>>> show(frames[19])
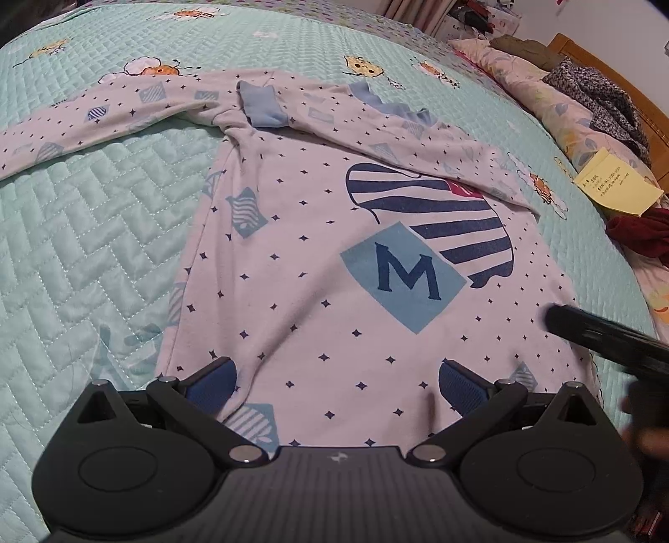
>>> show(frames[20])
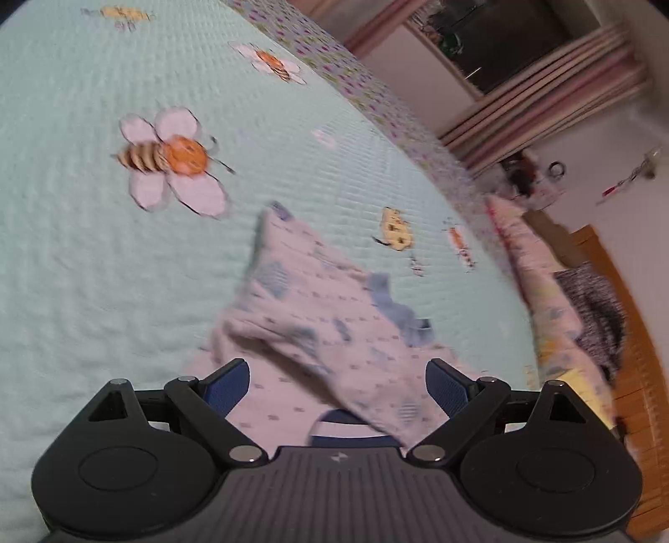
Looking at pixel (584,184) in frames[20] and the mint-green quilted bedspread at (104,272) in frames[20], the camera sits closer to the mint-green quilted bedspread at (104,272) in frames[20].
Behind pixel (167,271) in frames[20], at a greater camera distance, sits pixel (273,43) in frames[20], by 35.6 cm.
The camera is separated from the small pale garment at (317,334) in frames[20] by 24.3 cm.
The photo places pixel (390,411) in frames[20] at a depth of 26.6 cm.
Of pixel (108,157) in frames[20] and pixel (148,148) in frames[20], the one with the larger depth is pixel (148,148) in frames[20].
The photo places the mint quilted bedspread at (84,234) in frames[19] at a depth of 13.3 cm.
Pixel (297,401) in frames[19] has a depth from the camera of 13.5 cm.
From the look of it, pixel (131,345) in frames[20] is 15.0 cm from the camera.
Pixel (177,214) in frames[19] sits 16.2 cm from the camera.
